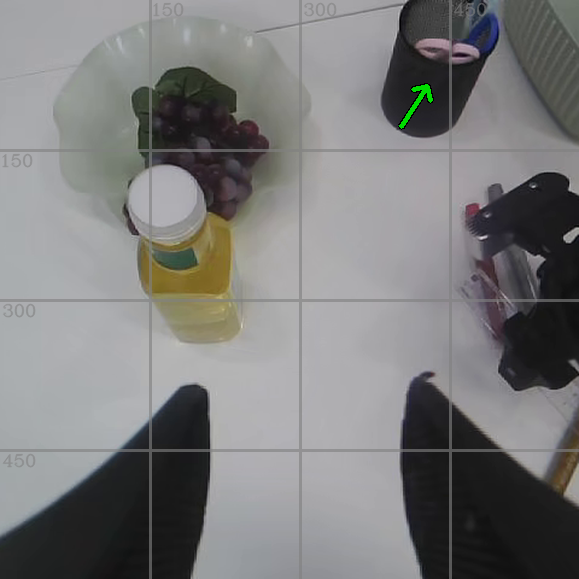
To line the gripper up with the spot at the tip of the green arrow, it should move 10.6 centimetres right and 3.7 centimetres up.
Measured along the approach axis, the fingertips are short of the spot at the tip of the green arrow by 42.5 centimetres.
